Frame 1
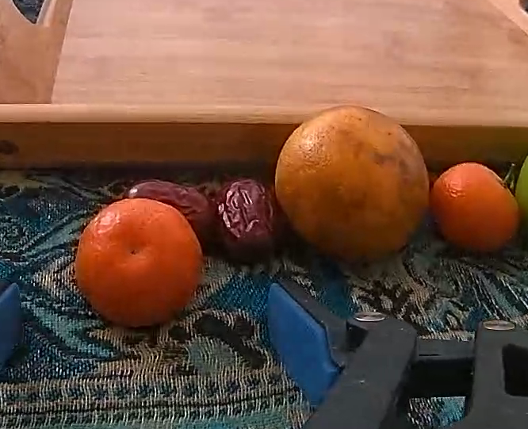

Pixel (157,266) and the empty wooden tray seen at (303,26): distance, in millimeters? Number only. 206
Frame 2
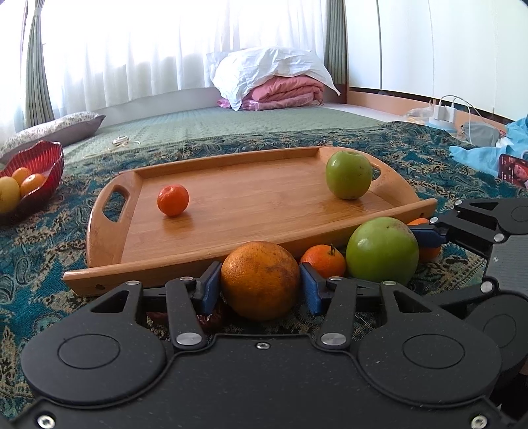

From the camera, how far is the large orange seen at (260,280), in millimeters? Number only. 127
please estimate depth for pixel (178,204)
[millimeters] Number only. 250
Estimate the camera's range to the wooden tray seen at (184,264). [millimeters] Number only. 169
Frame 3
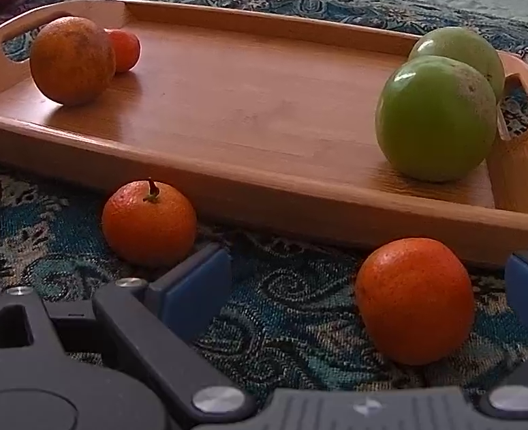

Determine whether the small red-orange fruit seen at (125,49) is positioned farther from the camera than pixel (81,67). Yes.
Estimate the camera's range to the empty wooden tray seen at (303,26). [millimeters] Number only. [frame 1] 318
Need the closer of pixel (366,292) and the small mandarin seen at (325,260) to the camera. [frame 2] pixel (366,292)
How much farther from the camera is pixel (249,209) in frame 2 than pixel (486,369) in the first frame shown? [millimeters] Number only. 183
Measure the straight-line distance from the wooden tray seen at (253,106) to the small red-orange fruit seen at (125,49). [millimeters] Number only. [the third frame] 98
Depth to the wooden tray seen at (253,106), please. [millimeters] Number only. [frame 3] 294
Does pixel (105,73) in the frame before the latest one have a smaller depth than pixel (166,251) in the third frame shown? No.
